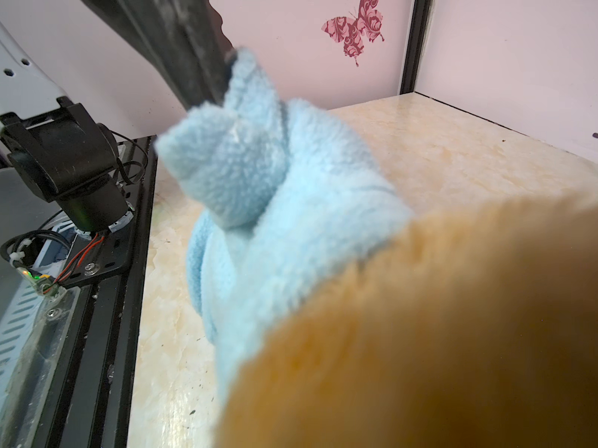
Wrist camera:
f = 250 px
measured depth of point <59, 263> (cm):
32.6
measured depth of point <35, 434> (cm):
20.7
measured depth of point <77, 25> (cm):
46.4
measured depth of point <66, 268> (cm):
29.9
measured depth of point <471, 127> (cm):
52.6
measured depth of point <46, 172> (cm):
25.9
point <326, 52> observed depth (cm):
63.5
